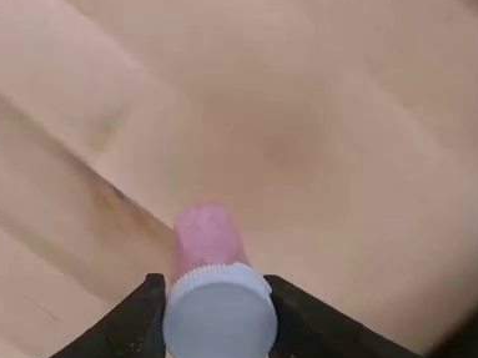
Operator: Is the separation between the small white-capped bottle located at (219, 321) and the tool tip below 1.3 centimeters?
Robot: No.
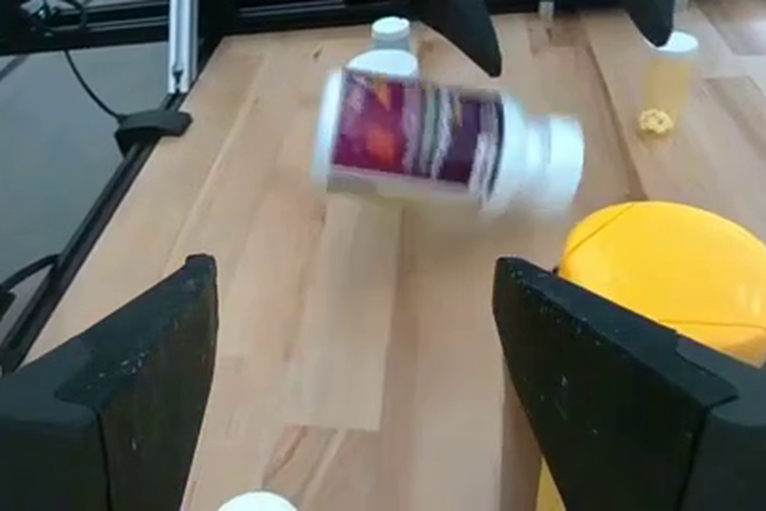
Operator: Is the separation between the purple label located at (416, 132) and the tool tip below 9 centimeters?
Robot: No.
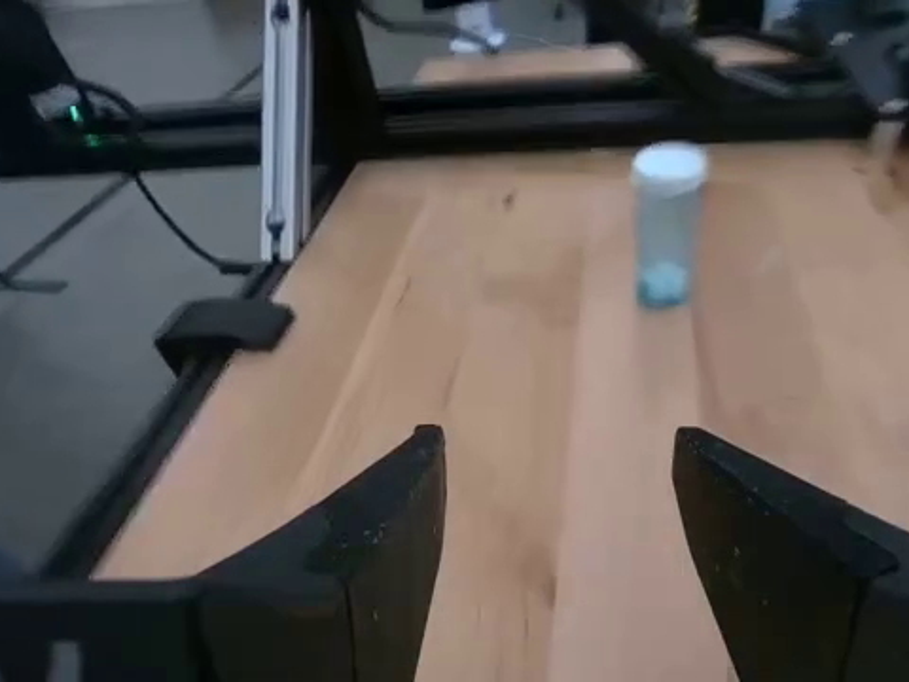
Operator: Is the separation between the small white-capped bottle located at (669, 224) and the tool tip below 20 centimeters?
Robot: Yes.
